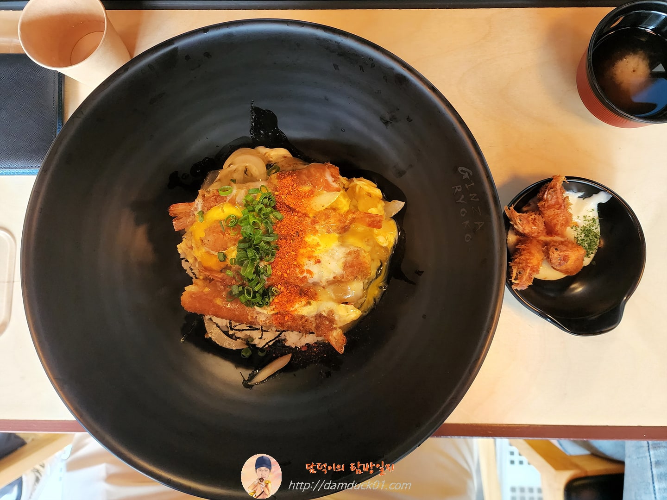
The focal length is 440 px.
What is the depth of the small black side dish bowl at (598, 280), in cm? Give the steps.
Opposite edges: (576, 176), (576, 335)
Real size ≈ 14.1 cm
Size in pixels = 335 - 176 = 159 px
Distance = focal length * real size / size in pixels = 440 * 14.1 / 159 = 39.0 cm
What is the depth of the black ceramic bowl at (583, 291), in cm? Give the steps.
Opposite edges: (576, 176), (576, 335)
Real size ≈ 14.0 cm
Size in pixels = 335 - 176 = 159 px
Distance = focal length * real size / size in pixels = 440 * 14.0 / 159 = 38.7 cm
